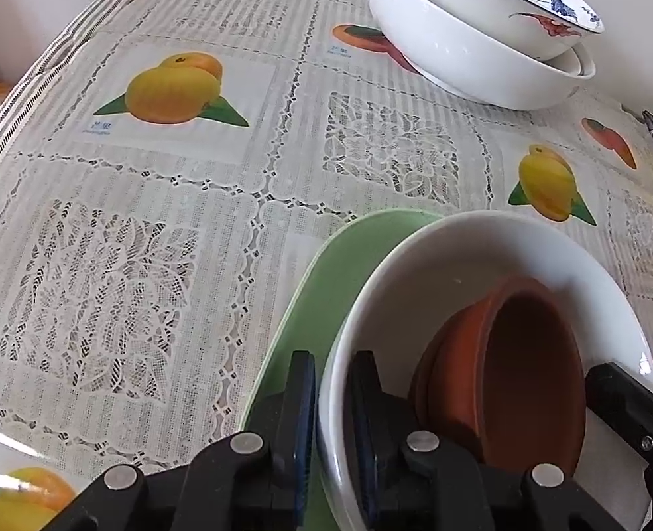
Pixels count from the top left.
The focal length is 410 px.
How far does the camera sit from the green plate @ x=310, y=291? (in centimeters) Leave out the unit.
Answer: 13.9
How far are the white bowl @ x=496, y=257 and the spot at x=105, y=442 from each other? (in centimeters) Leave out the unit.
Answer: 15.1
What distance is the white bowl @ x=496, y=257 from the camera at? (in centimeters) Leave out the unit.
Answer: 12.3
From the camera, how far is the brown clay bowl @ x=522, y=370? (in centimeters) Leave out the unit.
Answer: 11.8
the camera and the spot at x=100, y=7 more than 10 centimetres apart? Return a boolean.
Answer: true
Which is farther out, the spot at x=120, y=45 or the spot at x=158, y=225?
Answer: spot at x=120, y=45
